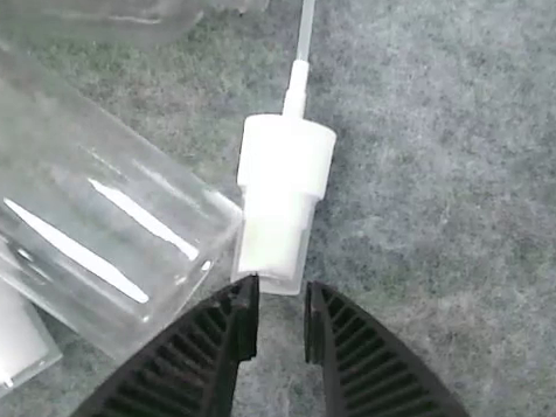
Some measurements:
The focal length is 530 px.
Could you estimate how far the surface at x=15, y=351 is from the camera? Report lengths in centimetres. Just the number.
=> 13.5
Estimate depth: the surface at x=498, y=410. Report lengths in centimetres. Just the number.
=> 13.3
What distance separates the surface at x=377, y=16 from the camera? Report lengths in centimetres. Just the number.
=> 14.8
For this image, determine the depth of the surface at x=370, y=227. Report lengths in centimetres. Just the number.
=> 14.1
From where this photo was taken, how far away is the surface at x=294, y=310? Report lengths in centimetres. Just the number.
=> 14.0
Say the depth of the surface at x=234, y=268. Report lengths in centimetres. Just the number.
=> 13.7
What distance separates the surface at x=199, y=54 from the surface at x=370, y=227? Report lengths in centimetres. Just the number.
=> 6.8
